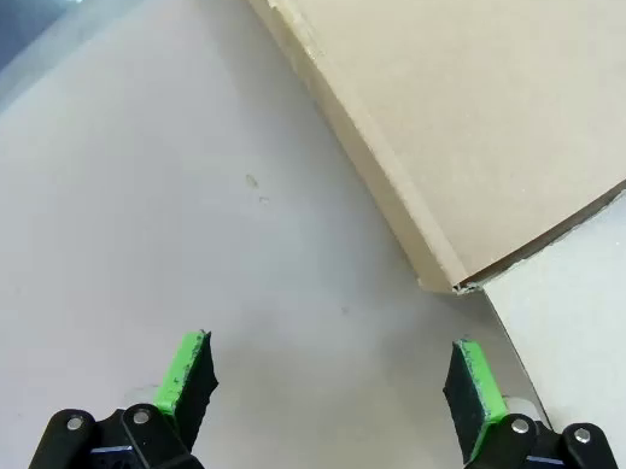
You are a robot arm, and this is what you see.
- What's the straight distance from the spot at (537, 76) over to the box wall located at (479, 100)? Use a full sentence.
- Taking depth into account, the spot at (537, 76) and the box wall located at (479, 100) are 22 millimetres apart.
- More than 500 millimetres between the camera and the spot at (176, 159)?
- no
- checking depth order, the box wall located at (479, 100) or the spot at (120, 236) nearer the camera? Use a full sentence.
- Of the box wall located at (479, 100) and the spot at (120, 236), nearest the camera position is the box wall located at (479, 100).
- How far away from the viewer does the spot at (292, 226) sit? Use a full sentence.
- The spot at (292, 226) has a depth from the camera of 246 millimetres.
- Who is nearer to the camera, the spot at (537, 76) or the spot at (315, 212)? Use a full sentence.
- Of the spot at (537, 76) and the spot at (315, 212), the lower depth value goes to the spot at (537, 76).
- how far between the spot at (315, 212) and the spot at (120, 236)
Use a full sentence.
- The spot at (315, 212) and the spot at (120, 236) sit about 126 millimetres from each other.
- From where this photo was taken, how far away is the spot at (206, 21)? Tell me briefly.
- The camera depth at the spot at (206, 21) is 270 millimetres.
